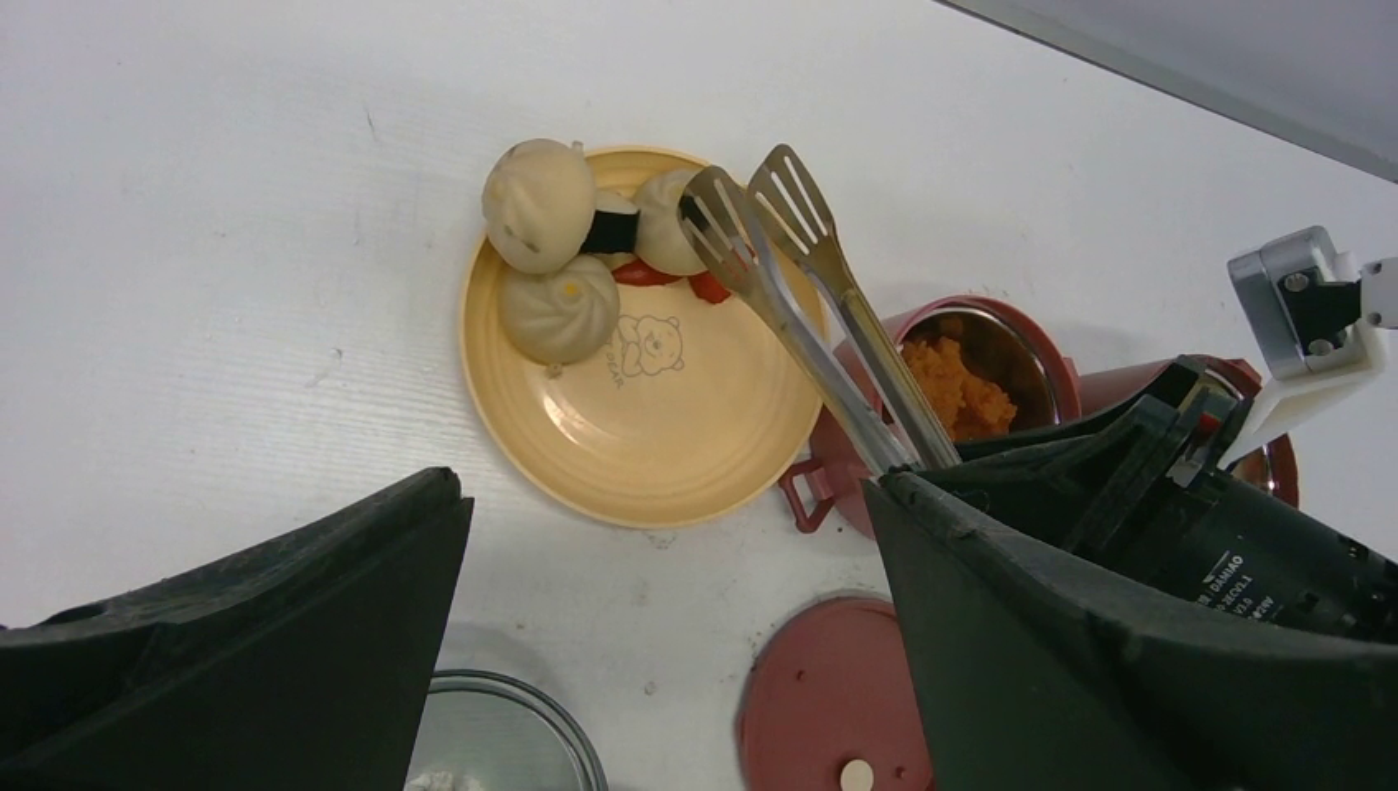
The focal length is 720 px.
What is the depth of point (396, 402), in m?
0.344
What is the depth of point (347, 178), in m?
0.347
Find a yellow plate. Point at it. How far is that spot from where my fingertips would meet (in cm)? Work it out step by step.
Where the fingertips would meet: at (670, 485), depth ≈ 14.9 cm
Yellow plate: at (653, 437), depth ≈ 38.5 cm
Forward = object depth - fingertip depth = 38.5 - 14.9 = 23.6 cm
Right of the fingertips ≈ -1.7 cm
Down from the fingertips ≈ 0.1 cm
Straight-line distance = √(forward² + right² + down²) = √(23.6² + (-1.7)² + 0.1²) = 23.7 cm
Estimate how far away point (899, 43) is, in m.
0.481
